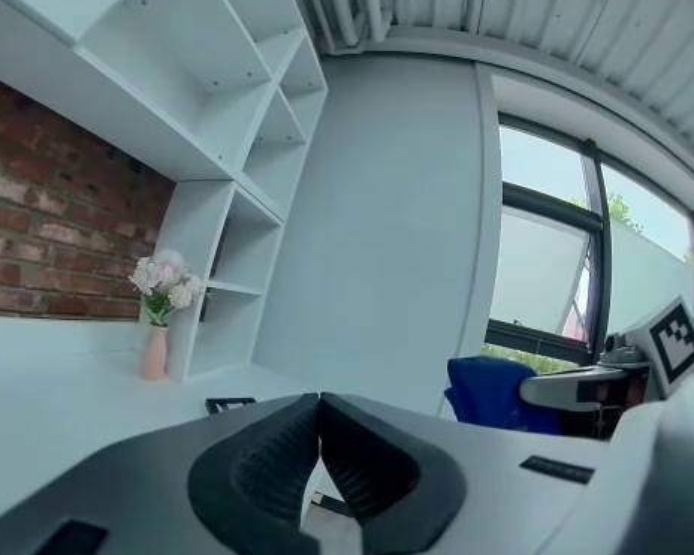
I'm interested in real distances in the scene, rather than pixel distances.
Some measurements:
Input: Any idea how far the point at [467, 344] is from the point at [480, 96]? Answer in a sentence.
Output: Going straight from the point at [467, 344] to the point at [480, 96] covers 136.6 cm.
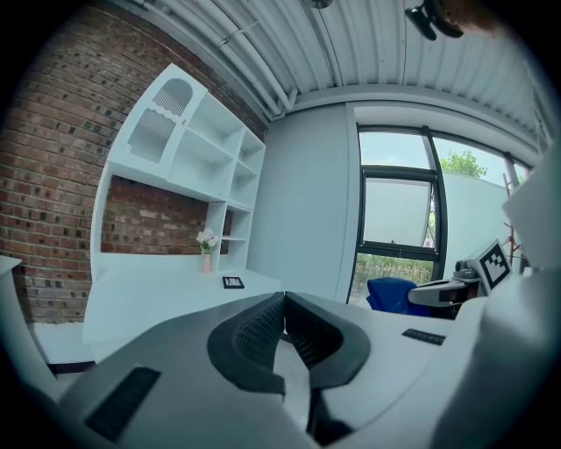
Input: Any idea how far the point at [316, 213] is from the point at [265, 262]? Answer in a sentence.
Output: Going straight from the point at [316, 213] to the point at [265, 262] covers 73.3 cm.
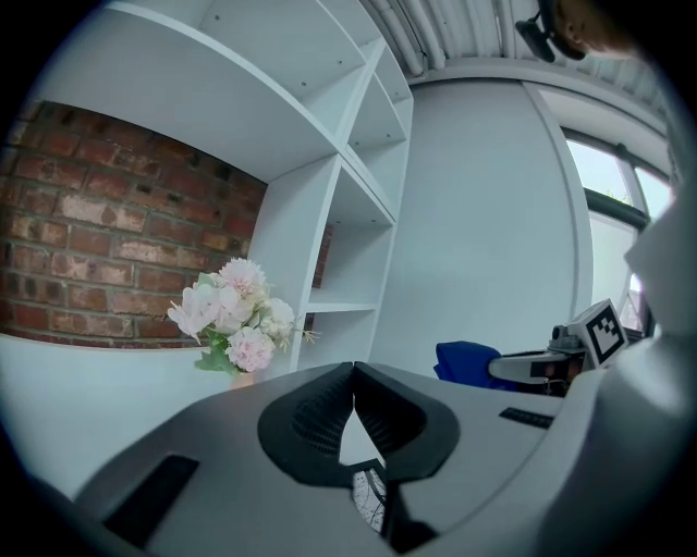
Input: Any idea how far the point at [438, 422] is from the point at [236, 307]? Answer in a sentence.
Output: Going straight from the point at [438, 422] to the point at [236, 307] covers 18.6 cm.
